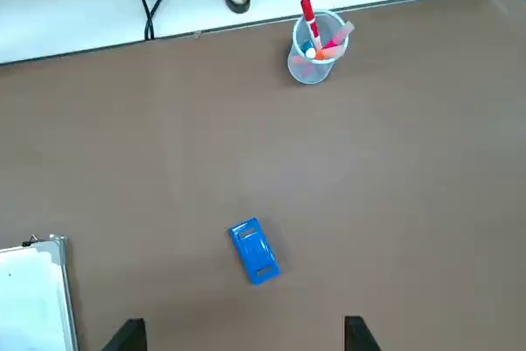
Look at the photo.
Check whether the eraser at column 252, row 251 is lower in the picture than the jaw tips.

nope

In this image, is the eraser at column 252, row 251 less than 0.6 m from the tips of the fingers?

yep

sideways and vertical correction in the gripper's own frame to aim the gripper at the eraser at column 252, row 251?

left by 0.017 m, down by 0.080 m

